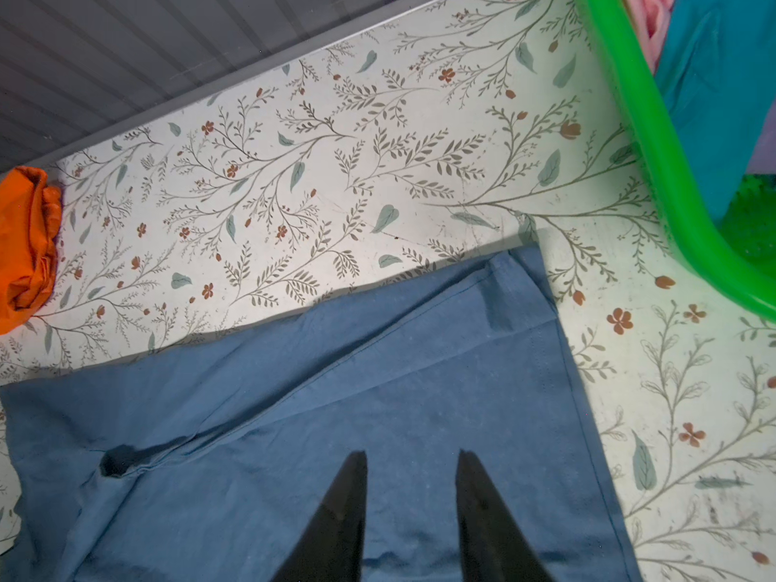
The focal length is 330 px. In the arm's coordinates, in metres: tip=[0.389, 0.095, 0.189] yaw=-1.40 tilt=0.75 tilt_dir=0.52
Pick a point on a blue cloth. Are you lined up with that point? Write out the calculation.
Blue cloth: pixel (731, 41)
Where the gripper would land, going straight down: (477, 402)
Error right in the picture ≈ 0.159 m
Error up in the picture ≈ 0.193 m
Picture right, in the arm's axes = (cos(yaw), sin(yaw)) = (cos(-1.40), sin(-1.40)) = (0.170, -0.985)
Picture up, in the arm's axes = (-sin(yaw), cos(yaw)) = (0.985, 0.170)
Move = error right × picture right + error up × picture up = 0.159 × (0.170, -0.985) + 0.193 × (0.985, 0.170) = (0.217, -0.124) m
New position = tip + move = (0.389, 0.095) + (0.217, -0.124) = (0.606, -0.029) m
Distance to move = √(0.217² + (-0.124)²) = 0.250 m
Lined up (within 0.02 m)? 0.250 ≥ 0.02, so no
